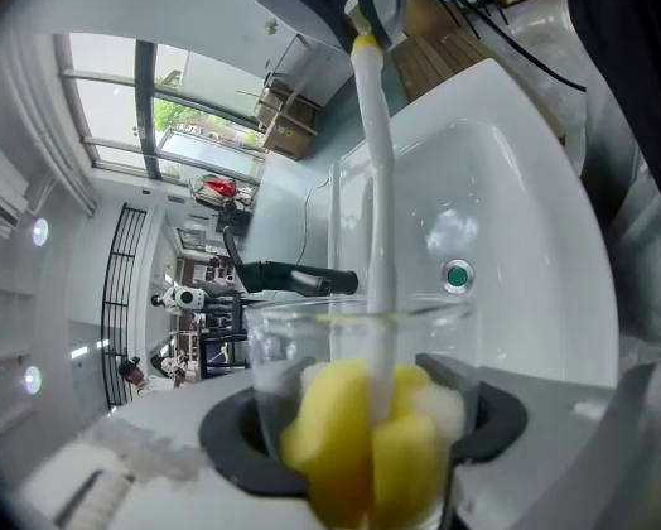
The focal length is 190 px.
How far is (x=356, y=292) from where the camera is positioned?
30.9 cm

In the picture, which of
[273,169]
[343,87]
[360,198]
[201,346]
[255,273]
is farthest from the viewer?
[273,169]

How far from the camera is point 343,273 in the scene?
0.299m

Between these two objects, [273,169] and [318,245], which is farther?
[273,169]

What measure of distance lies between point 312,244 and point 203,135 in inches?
153.96

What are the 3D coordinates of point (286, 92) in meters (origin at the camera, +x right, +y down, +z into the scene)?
(-0.575, -1.979, 1.766)

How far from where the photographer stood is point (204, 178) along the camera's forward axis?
3.511 meters

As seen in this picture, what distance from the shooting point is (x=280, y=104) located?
1.732 metres

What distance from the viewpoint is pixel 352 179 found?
1.248 ft

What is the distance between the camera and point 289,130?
1808mm

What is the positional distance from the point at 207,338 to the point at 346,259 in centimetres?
167.9

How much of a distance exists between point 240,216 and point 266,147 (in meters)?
2.867

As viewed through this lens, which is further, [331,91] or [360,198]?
[331,91]

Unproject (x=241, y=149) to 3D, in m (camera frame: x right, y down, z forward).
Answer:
(-2.047, -2.536, 3.762)

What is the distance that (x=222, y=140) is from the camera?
3.443m

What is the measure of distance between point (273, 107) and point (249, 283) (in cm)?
223.7

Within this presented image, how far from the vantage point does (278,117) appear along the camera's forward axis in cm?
172.7

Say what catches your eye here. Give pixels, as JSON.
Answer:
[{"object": "clear glass cup", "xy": [358, 376]}]
